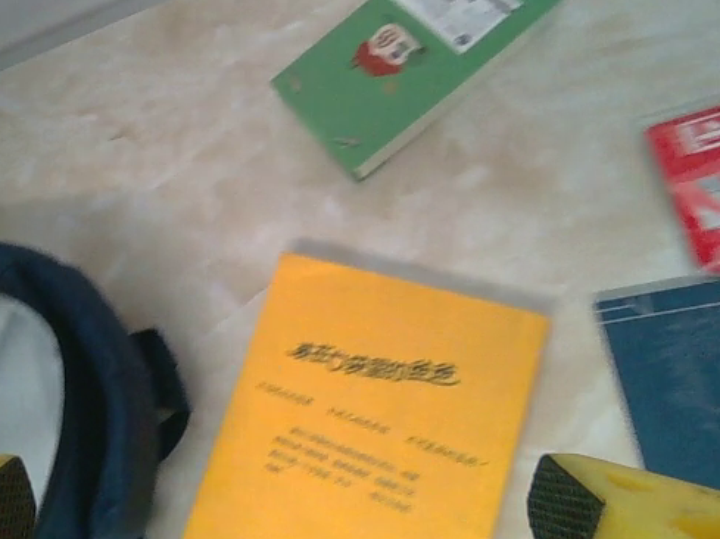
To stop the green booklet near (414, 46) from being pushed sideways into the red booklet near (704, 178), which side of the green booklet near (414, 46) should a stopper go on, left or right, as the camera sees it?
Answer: right
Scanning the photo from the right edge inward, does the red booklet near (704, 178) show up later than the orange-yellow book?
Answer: no
